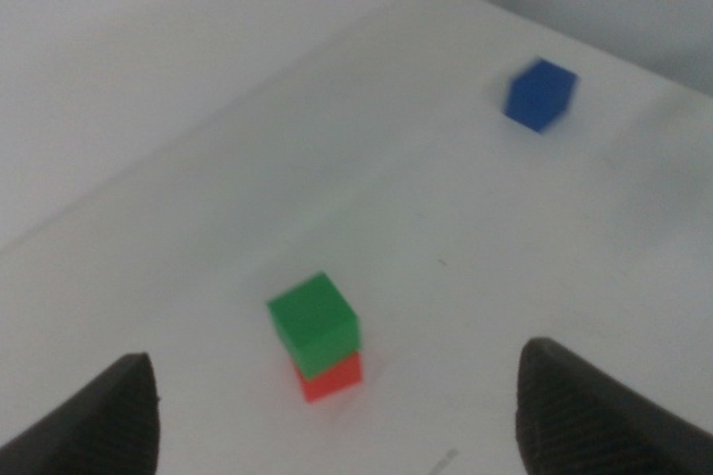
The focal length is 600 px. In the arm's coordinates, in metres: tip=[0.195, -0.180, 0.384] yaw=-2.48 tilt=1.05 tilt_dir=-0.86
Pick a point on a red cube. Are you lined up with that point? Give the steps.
Red cube: pixel (343, 375)
Spot straight below the gripper: below the picture
Gap right in the picture ≈ -0.018 m
Gap up in the picture ≈ 0.175 m
Picture right, in the arm's axes = (cos(yaw), sin(yaw)) = (cos(-2.48), sin(-2.48)) = (-0.789, -0.614)
Picture up, in the arm's axes = (-sin(yaw), cos(yaw)) = (0.614, -0.789)
Move = gap right · picture right + gap up · picture up = -0.018 · (-0.789, -0.614) + 0.175 · (0.614, -0.789) = (0.122, -0.127) m
Goal = tip + move = (0.195, -0.180) + (0.122, -0.127) = (0.317, -0.307) m
Length of the move = √(0.122² + (-0.127)²) = 0.176 m
Lined up (within 0.02 m)? 0.176 ≥ 0.02, so no
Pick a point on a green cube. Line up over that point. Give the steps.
Green cube: pixel (314, 318)
Spot straight below the gripper: below the picture
Gap right in the picture ≈ -0.033 m
Gap up in the picture ≈ 0.183 m
Picture right, in the arm's axes = (cos(yaw), sin(yaw)) = (cos(-2.48), sin(-2.48)) = (-0.789, -0.614)
Picture up, in the arm's axes = (-sin(yaw), cos(yaw)) = (0.614, -0.789)
Move = gap right · picture right + gap up · picture up = -0.033 · (-0.789, -0.614) + 0.183 · (0.614, -0.789) = (0.138, -0.124) m
Goal = tip + move = (0.195, -0.180) + (0.138, -0.124) = (0.333, -0.304) m
Length of the move = √(0.138² + (-0.124)²) = 0.186 m
Lined up to begin with (within 0.02 m)? 0.186 ≥ 0.02, so no
